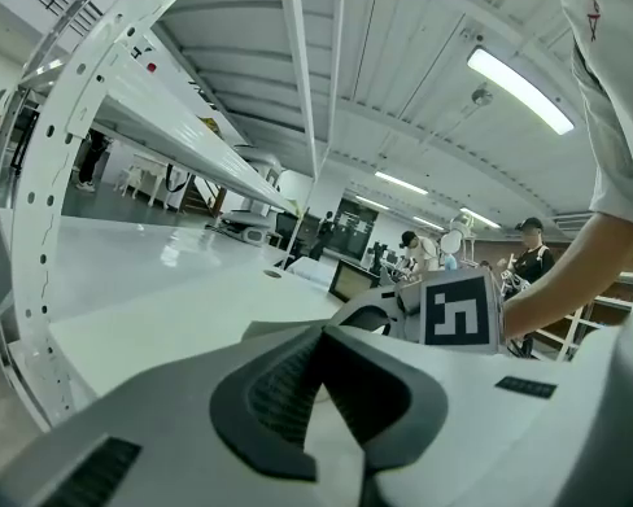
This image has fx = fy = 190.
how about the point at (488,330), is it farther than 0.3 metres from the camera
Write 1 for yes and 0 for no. 0
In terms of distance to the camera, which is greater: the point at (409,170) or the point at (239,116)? The point at (409,170)
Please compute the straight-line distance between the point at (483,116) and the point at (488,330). Around 2.84 metres
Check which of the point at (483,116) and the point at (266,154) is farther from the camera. The point at (483,116)
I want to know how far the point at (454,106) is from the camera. Around 1.63 metres
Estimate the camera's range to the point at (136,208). Around 2.18 metres
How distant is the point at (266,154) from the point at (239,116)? Around 0.32 metres
